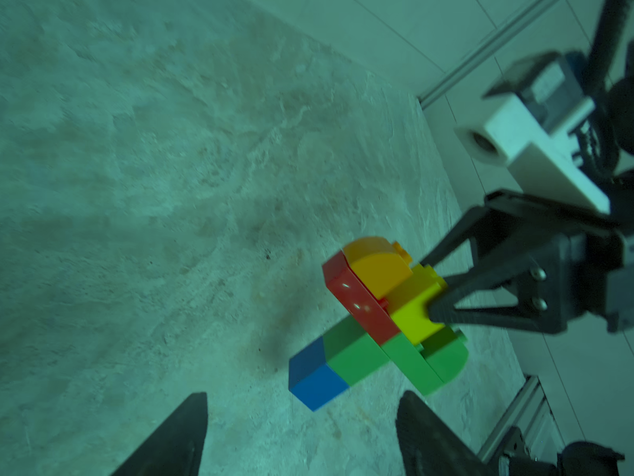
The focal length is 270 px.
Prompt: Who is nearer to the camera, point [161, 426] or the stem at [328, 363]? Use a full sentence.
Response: Looking at point [161, 426] and the stem at [328, 363], the camera sits closer to point [161, 426].

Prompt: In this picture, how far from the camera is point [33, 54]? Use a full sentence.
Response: Point [33, 54] sits 20.7 cm from the camera.

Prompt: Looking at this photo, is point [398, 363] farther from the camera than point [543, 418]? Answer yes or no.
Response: No

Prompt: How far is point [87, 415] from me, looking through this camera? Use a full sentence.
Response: The distance between the camera and point [87, 415] comes out to 15.7 cm.

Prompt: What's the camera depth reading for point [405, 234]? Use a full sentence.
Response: The distance from the camera to point [405, 234] is 48.7 cm.

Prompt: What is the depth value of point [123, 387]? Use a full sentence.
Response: In camera coordinates, point [123, 387] has a depth of 17.3 cm.

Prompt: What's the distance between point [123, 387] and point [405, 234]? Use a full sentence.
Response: The segment joining point [123, 387] and point [405, 234] has a length of 44.0 cm.

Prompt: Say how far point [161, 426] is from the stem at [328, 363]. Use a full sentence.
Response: In the real scene, point [161, 426] and the stem at [328, 363] are separated by 14.2 cm, point to point.

